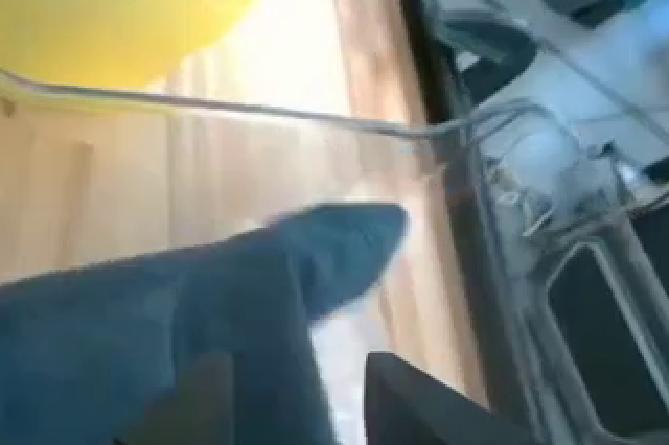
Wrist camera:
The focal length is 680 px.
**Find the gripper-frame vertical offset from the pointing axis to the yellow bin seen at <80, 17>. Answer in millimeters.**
It's 53 millimeters up in the gripper's frame.

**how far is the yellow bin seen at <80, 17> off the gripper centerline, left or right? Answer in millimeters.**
Best guess: 60 millimeters to the left.

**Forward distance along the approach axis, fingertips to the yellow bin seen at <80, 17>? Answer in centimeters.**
12.4 centimeters in the pointing direction.

